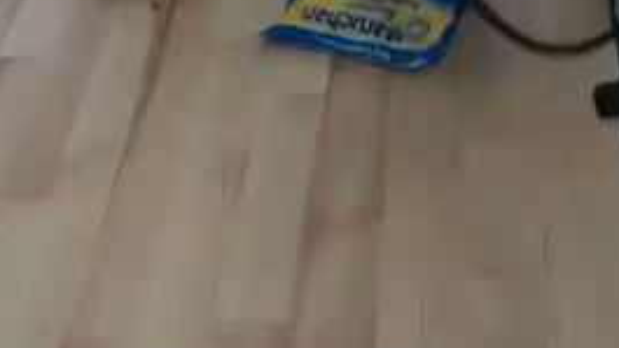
<question>How far away does the blue-and-yellow Maruchan packet at 365,12 sit from the point where this was shot?</question>
<answer>56.9 cm</answer>
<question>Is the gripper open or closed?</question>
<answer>Can't tell from this view</answer>
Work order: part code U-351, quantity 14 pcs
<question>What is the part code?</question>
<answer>U-351</answer>
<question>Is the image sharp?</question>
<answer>No, the image is rather blurry and low in detail.</answer>
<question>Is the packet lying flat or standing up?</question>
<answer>The packet is lying flat on the wooden surface.</answer>
<question>What's the range from the camera to the point at 185,159?</question>
<answer>53.2 cm</answer>
